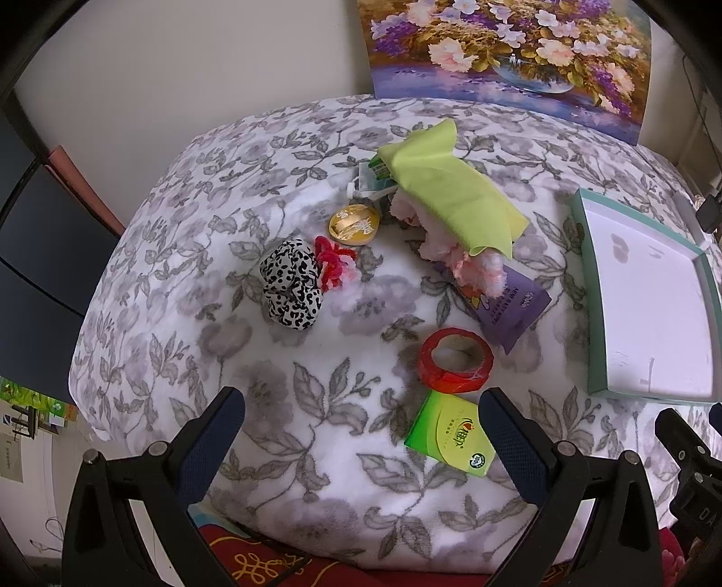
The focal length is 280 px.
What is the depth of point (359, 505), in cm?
17.5
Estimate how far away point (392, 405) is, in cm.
20.7
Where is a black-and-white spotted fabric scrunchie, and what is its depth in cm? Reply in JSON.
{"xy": [292, 290], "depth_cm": 23.0}
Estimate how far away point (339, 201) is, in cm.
30.9
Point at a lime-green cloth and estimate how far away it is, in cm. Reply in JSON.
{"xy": [462, 196], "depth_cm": 16.3}
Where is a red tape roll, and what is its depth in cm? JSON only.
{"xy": [447, 382], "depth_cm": 17.6}
